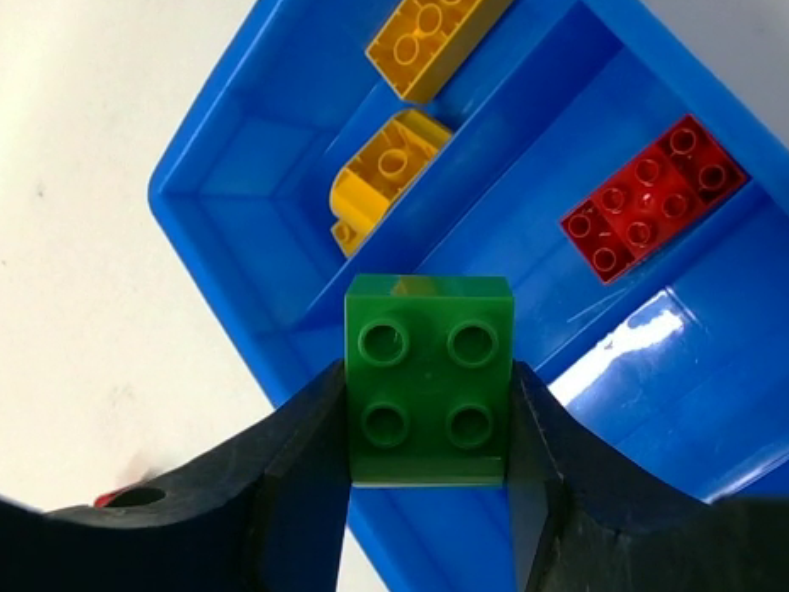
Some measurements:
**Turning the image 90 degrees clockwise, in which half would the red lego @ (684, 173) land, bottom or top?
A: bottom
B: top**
A

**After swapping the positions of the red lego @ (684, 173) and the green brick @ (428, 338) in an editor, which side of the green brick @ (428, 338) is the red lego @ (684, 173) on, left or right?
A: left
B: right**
A

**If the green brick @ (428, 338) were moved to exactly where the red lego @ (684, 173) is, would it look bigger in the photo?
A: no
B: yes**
A

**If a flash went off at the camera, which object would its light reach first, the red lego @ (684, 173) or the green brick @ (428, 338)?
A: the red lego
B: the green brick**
B

